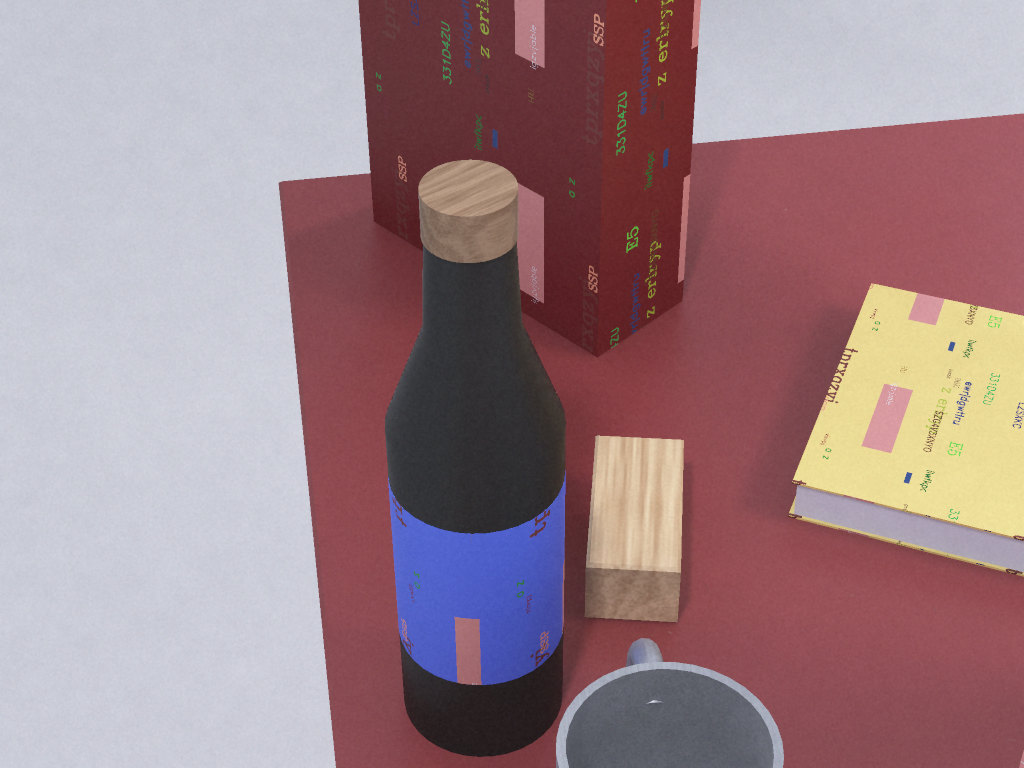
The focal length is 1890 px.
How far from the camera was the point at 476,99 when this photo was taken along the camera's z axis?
840 millimetres

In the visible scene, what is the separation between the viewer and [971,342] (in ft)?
2.76

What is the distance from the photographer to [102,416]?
79.94 inches

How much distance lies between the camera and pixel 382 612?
748 mm

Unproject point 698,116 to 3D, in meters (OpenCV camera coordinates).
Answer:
(0.244, -0.349, 2.472)

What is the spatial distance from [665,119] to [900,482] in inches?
7.29

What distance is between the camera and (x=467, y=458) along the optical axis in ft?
1.97

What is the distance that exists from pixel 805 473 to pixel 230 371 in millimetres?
1378

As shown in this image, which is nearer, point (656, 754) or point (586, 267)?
point (656, 754)

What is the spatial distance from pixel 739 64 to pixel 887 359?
1.79m

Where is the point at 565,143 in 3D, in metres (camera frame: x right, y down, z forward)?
(0.023, -0.103, 0.809)

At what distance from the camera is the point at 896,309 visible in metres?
0.86

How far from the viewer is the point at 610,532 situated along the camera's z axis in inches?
29.05

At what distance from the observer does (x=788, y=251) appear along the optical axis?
0.93 metres

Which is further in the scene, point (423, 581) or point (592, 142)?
point (592, 142)

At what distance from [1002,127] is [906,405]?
26.6 centimetres

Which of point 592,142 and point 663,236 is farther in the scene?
point 663,236
